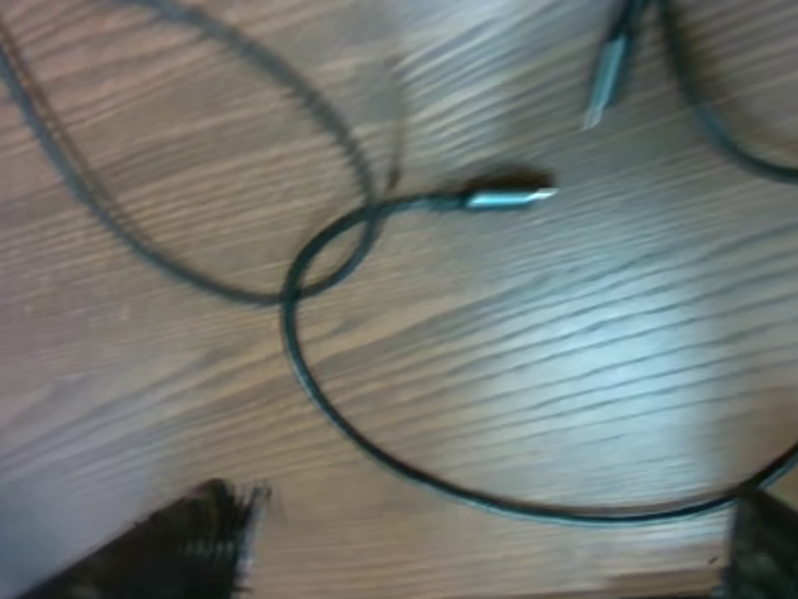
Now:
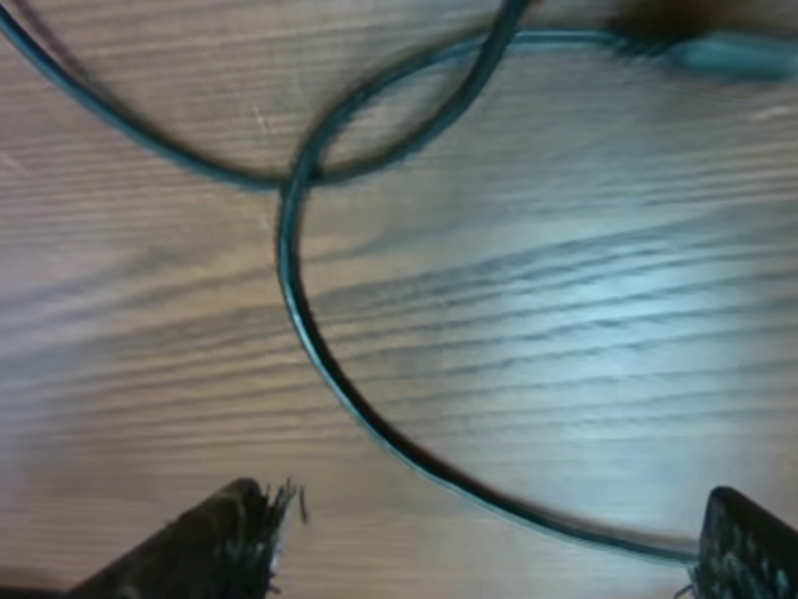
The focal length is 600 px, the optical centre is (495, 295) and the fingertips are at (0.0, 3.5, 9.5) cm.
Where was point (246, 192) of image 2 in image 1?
[262, 308]
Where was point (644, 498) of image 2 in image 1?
[562, 478]
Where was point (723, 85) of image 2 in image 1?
[502, 213]
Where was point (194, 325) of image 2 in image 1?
[243, 394]
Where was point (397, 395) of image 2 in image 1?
[378, 423]
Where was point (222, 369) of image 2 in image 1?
[265, 422]
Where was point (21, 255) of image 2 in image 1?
[137, 364]
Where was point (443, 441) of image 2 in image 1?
[416, 453]
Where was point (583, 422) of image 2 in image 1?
[502, 426]
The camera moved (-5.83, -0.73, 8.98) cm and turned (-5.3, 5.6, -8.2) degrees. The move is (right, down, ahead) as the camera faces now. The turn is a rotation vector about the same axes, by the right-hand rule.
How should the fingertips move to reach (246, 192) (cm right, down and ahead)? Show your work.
In image 1: (262, 308)
Lens distortion: small
With the camera's turn undone = (262, 308) rotated by (5.3, -5.6, 8.2) degrees = (195, 212)
Parallax in x = 195 - 246 = -51 px
Pixels from centre = 195 - 495 = -300 px
Depth = (focal length * move right - pixels from centre * move ahead) / parallax = (600 * (-5.83) - (-300) * 8.98) / (-51) = (-3498 - (-2694)) / (-51) = -804 / (-51) = 15.8 cm
Right of the camera = (x - centre x) * depth / focal length = (246 - 495) * 15.8 / 600 = -6.6 cm
Down from the camera = (y - centre y) * depth / focal length = (192 - 295) * 15.8 / 600 = -2.7 cm
Offset = (right, down, depth) - fingertips = (-6.6, -2.7, 15.8) - (0.0, 3.5, 9.5) = (-6.6, -6.2, 6.3) cm
Between the fingers? no
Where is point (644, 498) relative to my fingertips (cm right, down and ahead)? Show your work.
In image 1: (562, 478)
Lens distortion: small
With the camera's turn undone = (562, 478) rotated by (5.3, -5.6, 8.2) degrees = (480, 422)
Parallax in x = 480 - 644 = -164 px
Pixels from centre = 480 - 495 = -15 px
Depth = (focal length * move right - pixels from centre * move ahead) / parallax = (600 * (-5.83) - (-15) * 8.98) / (-164) = (-3498 - (-134.7)) / (-164) = -3363.3 / (-164) = 20.5 cm
Right of the camera = (x - centre x) * depth / focal length = (644 - 495) * 20.5 / 600 = 5.1 cm
Down from the camera = (y - centre y) * depth / focal length = (498 - 295) * 20.5 / 600 = 6.9 cm
Offset = (right, down, depth) - fingertips = (5.1, 6.9, 20.5) - (0.0, 3.5, 9.5) = (5.1, 3.4, 11.0) cm
Between the fingers? no
